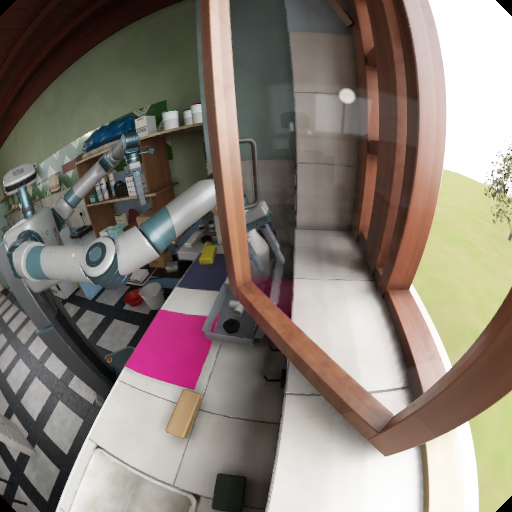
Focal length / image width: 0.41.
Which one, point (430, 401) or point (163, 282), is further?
point (163, 282)

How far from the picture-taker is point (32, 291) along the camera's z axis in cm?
52.9

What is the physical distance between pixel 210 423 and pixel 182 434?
0.277 feet

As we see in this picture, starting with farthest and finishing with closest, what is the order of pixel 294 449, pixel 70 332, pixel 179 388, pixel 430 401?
pixel 70 332
pixel 179 388
pixel 294 449
pixel 430 401

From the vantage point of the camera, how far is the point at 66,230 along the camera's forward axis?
207.0 cm

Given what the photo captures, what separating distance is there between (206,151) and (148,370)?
0.992 m

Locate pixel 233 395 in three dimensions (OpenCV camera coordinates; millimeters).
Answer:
(-62, 384, 493)

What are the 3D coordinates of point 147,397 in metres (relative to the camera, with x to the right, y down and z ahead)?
(-0.320, 0.418, 0.468)

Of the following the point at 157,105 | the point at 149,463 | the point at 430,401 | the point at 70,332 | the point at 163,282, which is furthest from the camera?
the point at 163,282

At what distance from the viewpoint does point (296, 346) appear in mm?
289

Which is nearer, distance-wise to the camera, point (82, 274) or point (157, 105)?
point (82, 274)

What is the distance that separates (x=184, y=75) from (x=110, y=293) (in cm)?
252.6

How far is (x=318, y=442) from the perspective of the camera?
0.664 feet

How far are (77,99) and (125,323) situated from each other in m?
2.485

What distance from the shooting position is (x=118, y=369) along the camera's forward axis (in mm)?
1114

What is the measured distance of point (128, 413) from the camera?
41.2 cm

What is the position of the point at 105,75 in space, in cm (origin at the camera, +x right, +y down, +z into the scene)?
(-140.5, -168.5, 108.5)

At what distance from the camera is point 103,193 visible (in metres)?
1.435

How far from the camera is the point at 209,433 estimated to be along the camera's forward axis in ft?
1.290

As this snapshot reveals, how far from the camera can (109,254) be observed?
353 mm

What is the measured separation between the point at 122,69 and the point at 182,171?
121.8 centimetres

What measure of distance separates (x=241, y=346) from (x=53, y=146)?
3120mm
